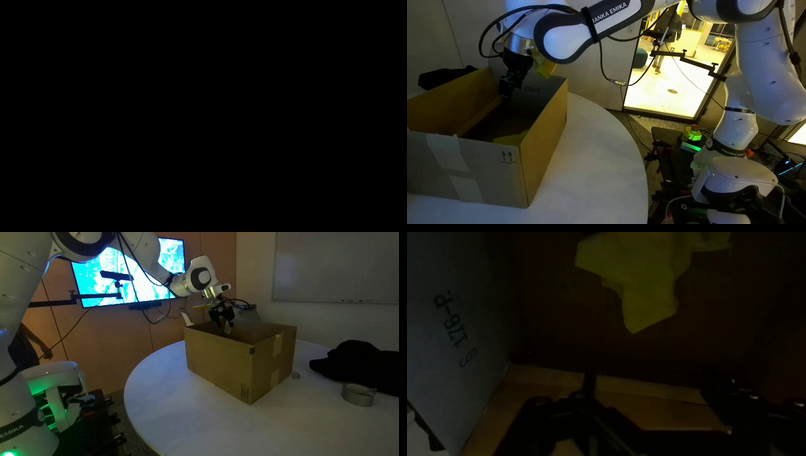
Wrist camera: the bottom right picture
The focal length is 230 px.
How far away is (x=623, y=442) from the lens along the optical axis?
3.14 inches
